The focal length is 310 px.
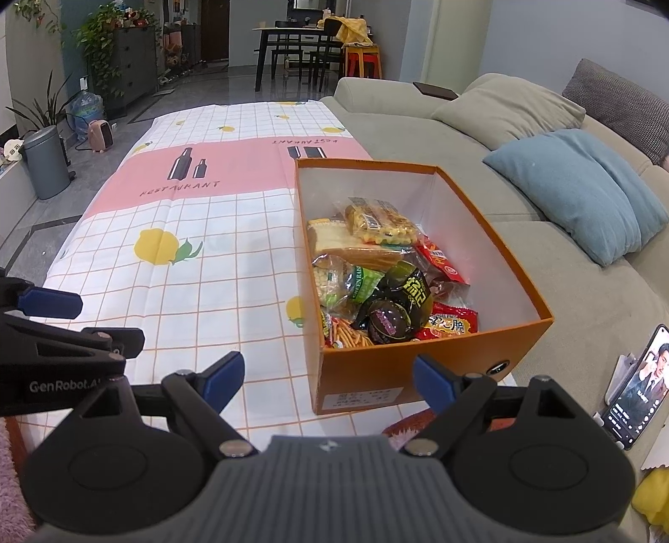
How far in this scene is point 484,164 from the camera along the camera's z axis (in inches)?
29.31

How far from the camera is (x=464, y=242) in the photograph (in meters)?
0.383

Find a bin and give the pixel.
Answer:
[46,162]

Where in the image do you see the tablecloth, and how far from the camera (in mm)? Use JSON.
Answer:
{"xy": [208, 234], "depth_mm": 453}

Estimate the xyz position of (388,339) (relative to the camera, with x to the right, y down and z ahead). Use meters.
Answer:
(0.051, 0.064, 0.292)

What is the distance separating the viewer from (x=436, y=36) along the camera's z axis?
2.041 m

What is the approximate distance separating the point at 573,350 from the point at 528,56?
1.472m

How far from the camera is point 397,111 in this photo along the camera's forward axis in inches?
42.84

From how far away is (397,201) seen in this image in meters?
0.470

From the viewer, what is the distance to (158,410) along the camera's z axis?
0.075 m

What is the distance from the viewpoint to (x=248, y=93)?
2.881 metres

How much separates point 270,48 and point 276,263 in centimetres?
403.4

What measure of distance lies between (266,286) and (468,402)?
0.338 m

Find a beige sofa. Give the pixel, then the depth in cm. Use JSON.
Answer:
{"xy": [482, 167], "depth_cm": 73.0}

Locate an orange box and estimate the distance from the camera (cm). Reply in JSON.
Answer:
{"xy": [377, 367], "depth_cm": 22.2}

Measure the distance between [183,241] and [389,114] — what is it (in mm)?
899

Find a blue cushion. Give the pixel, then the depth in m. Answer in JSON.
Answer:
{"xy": [588, 188], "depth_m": 0.508}

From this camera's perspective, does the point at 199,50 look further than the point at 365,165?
Yes

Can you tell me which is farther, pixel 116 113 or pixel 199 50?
pixel 199 50

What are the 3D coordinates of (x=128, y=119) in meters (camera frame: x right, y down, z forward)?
(-1.904, -1.434, 2.228)

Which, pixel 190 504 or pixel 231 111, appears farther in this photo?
pixel 231 111

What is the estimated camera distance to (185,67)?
13.240ft

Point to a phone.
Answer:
(638, 386)
